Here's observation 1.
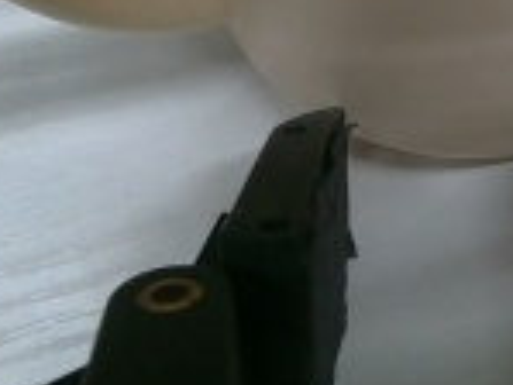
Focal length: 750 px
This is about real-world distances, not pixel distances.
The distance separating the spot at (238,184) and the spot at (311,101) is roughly 3 centimeters.
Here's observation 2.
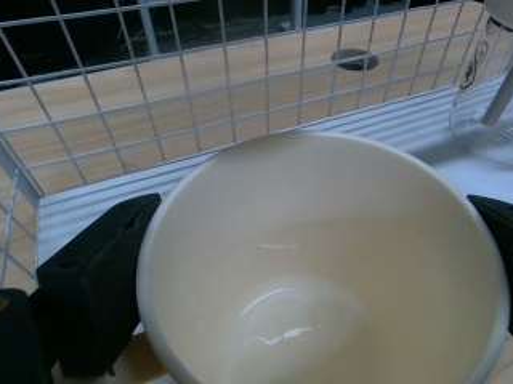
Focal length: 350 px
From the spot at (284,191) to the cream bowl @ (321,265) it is 3 centimeters.
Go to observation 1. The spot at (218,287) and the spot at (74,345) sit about 5 centimeters from each other.
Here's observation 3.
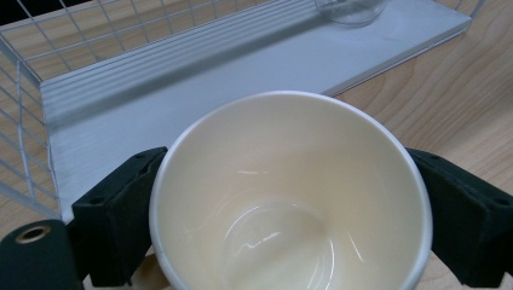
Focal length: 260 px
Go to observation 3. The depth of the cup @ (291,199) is 13 centimeters.
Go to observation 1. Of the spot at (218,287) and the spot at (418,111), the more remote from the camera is the spot at (418,111).
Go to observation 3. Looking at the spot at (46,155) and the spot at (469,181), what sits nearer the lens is the spot at (469,181).
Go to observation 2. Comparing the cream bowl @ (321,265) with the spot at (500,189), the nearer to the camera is the cream bowl @ (321,265).
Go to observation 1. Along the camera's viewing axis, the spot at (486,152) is 11 centimeters out.
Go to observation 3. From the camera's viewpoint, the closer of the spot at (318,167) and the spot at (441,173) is the spot at (441,173).
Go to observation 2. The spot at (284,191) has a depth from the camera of 10 centimeters.
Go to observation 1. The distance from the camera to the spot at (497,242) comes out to 11 centimeters.
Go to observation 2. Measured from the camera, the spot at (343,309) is 11 centimeters away.
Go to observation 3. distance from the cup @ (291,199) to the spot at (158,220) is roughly 7 centimeters
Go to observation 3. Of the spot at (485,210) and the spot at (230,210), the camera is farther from the spot at (230,210).
